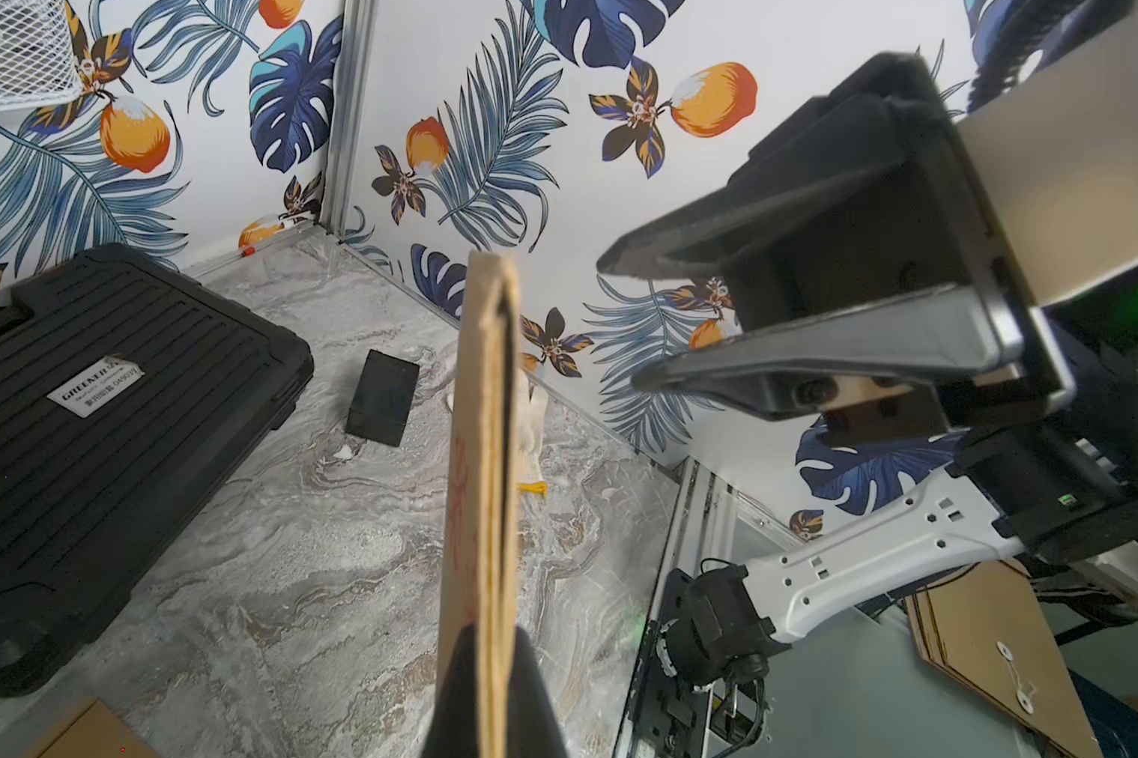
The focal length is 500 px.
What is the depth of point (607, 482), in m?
0.717
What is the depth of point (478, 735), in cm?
6.9
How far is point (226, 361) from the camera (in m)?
0.531
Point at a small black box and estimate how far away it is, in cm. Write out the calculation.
Location: (381, 404)
Opposite edges: (371, 439), (394, 357)
Size in the image = sqrt((394 - 371)^2 + (439 - 357)^2) = 85 px
True size: about 10.8 cm
Distance = focal length * true size / size in the image = 500 * 10.8 / 85 = 63.5 cm
